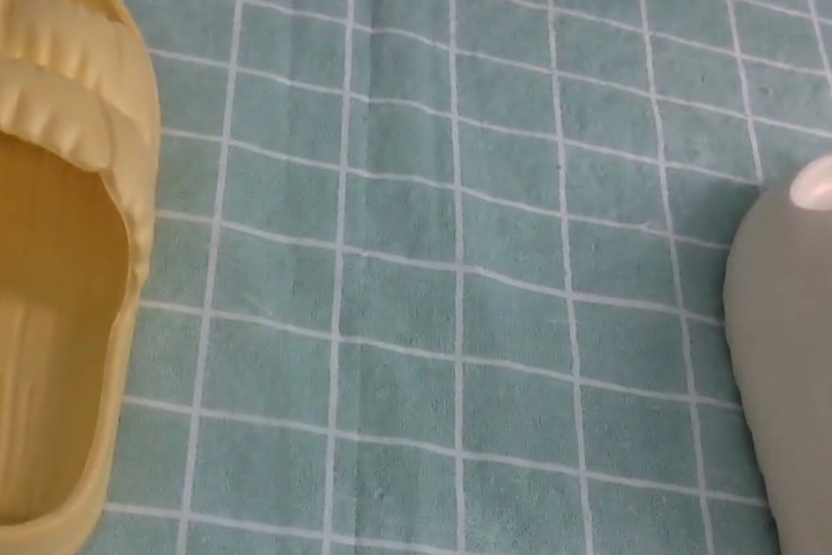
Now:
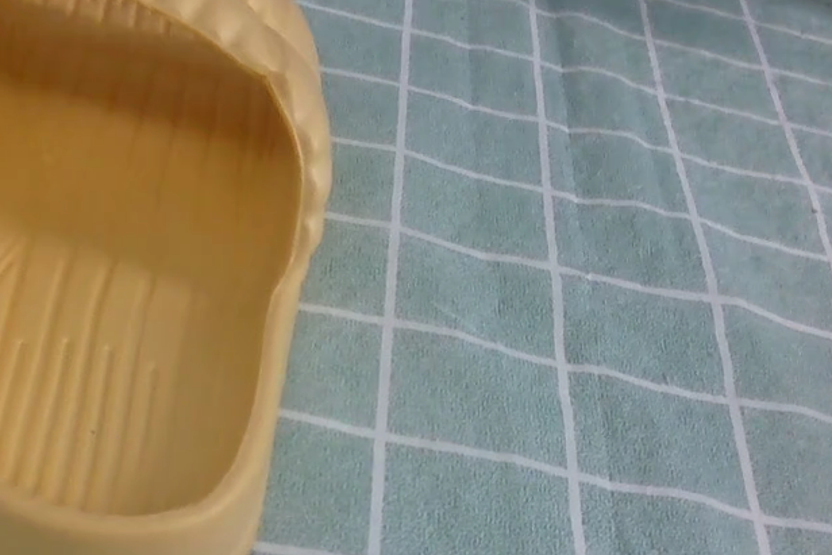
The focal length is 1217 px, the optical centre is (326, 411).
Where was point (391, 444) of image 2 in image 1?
[203, 418]
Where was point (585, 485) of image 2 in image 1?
[339, 439]
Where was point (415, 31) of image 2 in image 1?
[246, 0]
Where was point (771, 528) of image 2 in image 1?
[467, 462]
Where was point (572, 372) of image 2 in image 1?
[342, 343]
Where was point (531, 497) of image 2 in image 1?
[299, 453]
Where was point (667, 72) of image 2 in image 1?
[462, 22]
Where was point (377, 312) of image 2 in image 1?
[199, 304]
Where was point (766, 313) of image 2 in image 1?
[499, 275]
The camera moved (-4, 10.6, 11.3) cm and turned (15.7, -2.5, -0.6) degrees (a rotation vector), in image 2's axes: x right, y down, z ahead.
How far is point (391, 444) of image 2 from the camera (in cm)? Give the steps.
Match in image 1: (203, 418)
Lens distortion: small
With the camera's turn undone = (203, 418) rotated by (-15.7, 2.5, 0.6) degrees = (251, 759)
Shift in y = 759 − 444 = 315 px
Pixels from centre = 759 − 411 = 348 px
Depth = (focal length × move down − pixels from centre × move ahead) ÷ shift = (1217 × 10.6 − 348 × 11.3) ÷ 315 = (12900.2 − 3932.4) ÷ 315 = 8967.8 ÷ 315 = 28.5 cm
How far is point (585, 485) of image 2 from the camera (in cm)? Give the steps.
Match in image 1: (339, 439)
Lens distortion: small
With the camera's turn undone = (339, 439) rotated by (-15.7, 2.5, 0.6) degrees = (392, 784)
Shift in y = 784 − 485 = 299 px
Pixels from centre = 784 − 411 = 373 px
Depth = (focal length × move down − pixels from centre × move ahead) ÷ shift = (1217 × 10.6 − 373 × 11.3) ÷ 299 = (12900.2 − 4214.9) ÷ 299 = 8685.3 ÷ 299 = 29.0 cm
